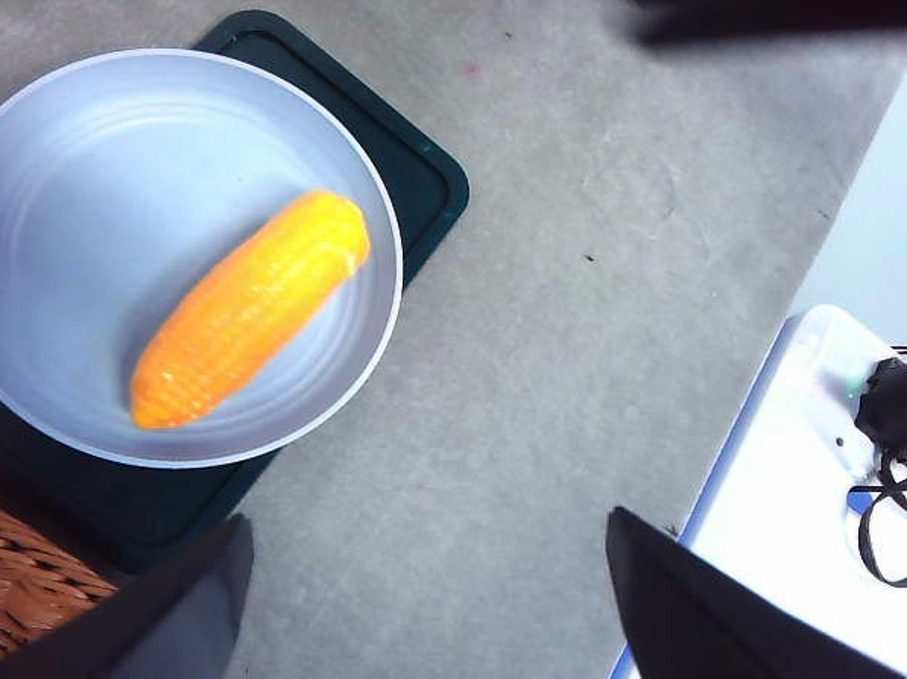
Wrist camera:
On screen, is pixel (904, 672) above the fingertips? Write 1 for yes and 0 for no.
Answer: 0.
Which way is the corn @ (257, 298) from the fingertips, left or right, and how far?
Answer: Approximately 3.1 in to the left.
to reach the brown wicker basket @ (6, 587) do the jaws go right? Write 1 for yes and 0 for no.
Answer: 0
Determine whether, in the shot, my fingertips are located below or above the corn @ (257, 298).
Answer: The fingertips appear below the corn @ (257, 298) in the shot.
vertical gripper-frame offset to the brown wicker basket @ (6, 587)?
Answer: Just 3.9 in down.
